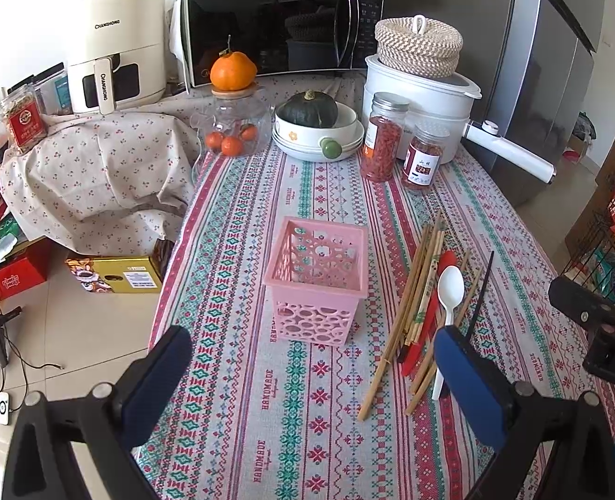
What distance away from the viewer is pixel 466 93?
38.1 centimetres

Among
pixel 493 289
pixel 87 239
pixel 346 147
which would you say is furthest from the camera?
pixel 87 239

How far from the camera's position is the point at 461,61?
53.4cm

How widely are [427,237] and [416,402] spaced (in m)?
0.24

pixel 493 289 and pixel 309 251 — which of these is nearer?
pixel 309 251

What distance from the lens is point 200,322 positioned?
28.7 cm

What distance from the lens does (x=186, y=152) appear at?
1.837 ft

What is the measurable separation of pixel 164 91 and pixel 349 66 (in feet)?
1.45

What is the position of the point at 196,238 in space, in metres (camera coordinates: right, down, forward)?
(-0.148, -0.015, 0.365)

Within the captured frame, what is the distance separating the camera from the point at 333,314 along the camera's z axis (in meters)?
0.23

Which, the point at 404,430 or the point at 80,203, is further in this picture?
the point at 80,203

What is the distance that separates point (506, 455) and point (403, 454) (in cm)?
21.0

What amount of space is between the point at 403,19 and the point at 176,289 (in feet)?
2.02

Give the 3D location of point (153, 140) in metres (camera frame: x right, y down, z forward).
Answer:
(-0.317, -0.223, 0.498)

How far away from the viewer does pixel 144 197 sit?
23.48 inches

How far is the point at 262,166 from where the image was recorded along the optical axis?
48.9cm

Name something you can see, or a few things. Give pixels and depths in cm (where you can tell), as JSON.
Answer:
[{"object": "red spoon", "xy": [426, 322], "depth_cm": 29.0}, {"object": "black chopstick", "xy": [482, 294], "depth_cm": 32.0}, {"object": "pink perforated basket", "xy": [317, 280]}, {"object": "white spoon", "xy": [447, 300], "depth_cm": 30.0}]

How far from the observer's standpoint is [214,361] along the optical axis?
259mm
